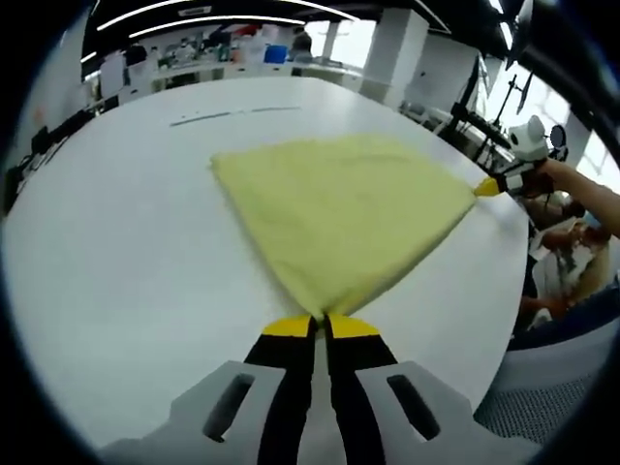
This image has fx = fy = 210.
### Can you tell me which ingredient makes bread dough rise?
Yeast

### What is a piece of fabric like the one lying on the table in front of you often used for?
Wiping or drying things

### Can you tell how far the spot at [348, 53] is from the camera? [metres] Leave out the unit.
3.612

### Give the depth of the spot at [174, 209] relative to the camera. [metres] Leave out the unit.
0.164

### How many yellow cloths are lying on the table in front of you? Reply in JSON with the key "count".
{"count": 1}

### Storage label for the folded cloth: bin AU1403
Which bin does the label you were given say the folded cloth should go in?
Bin AU1403

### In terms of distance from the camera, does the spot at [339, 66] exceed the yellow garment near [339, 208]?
Yep.

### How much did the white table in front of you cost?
I can't tell the table's price from a photo.

